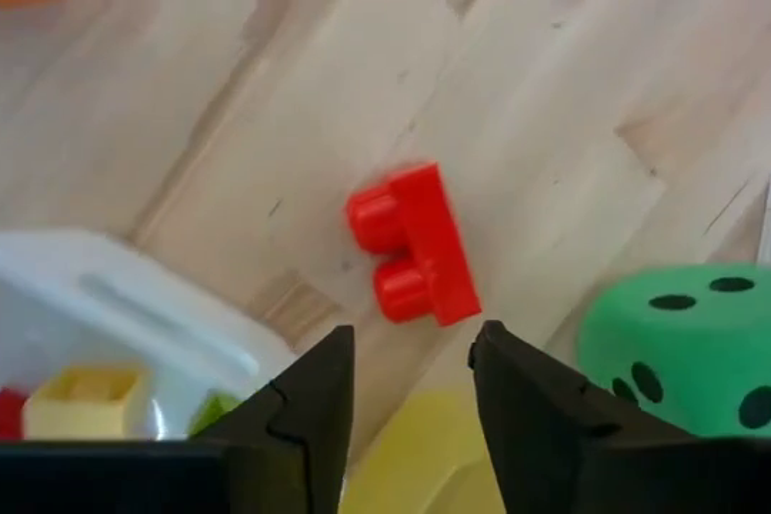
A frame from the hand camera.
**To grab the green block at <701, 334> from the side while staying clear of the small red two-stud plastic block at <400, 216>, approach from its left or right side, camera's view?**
Right

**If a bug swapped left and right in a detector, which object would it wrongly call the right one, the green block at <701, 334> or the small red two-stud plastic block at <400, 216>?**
The small red two-stud plastic block

